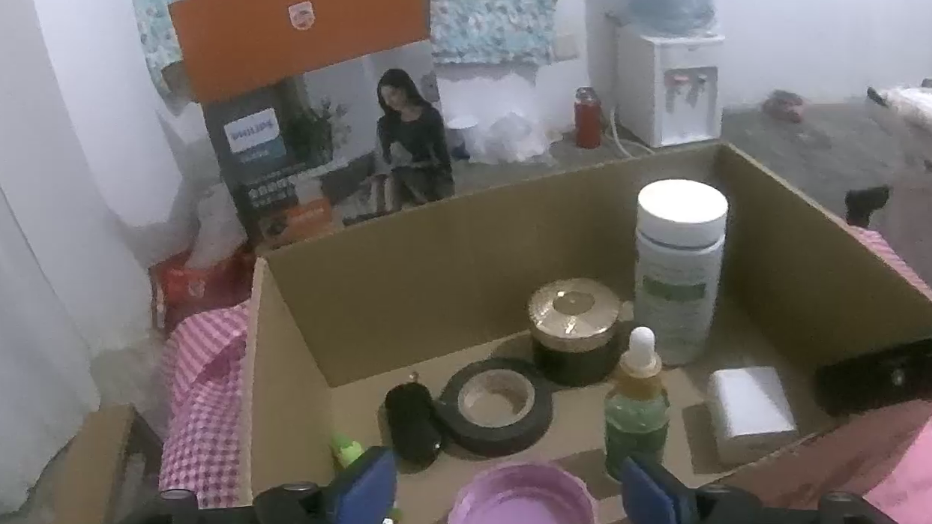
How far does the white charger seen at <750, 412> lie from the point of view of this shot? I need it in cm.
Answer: approximately 26.8 cm
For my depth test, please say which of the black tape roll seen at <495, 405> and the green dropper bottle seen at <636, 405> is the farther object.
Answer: the black tape roll
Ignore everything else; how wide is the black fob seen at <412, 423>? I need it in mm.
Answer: approximately 27 mm
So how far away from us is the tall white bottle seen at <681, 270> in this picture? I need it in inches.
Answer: approximately 11.3 in
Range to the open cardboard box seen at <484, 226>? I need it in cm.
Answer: approximately 31.8 cm
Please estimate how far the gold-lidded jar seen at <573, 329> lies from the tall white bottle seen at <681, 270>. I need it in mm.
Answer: approximately 68 mm
